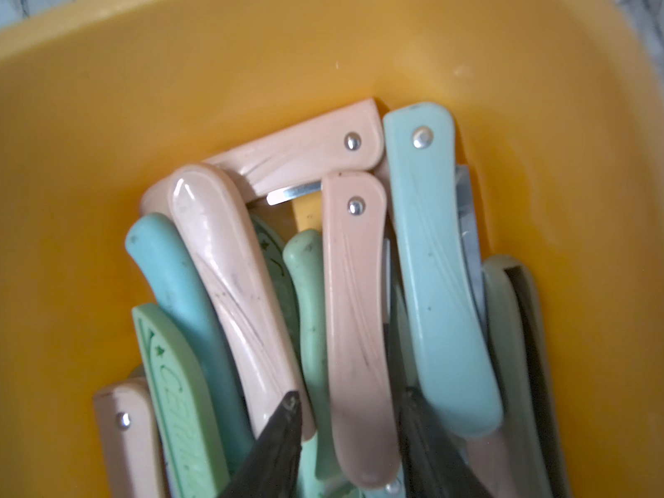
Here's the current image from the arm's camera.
Question: Find out if the surface at (355, 351) is farther than 200 millimeters from the camera
Answer: no

Question: Distance between the surface at (413, 312) and the surface at (355, 351) please
(Unit: mm) A rough figure will do. Tell me briefly.
Answer: My estimate is 22 millimeters.

Question: Give the 3D distance separating the surface at (20, 125) and the surface at (261, 103). (Unit: mm) A rough figure will do. Tell me briefly.
Answer: Estimated: 58 millimeters.

Question: Could you estimate how far the surface at (577, 379) is from the camera (mm)? A rough figure will do. Tell me briefly.
Answer: Roughly 69 millimeters.

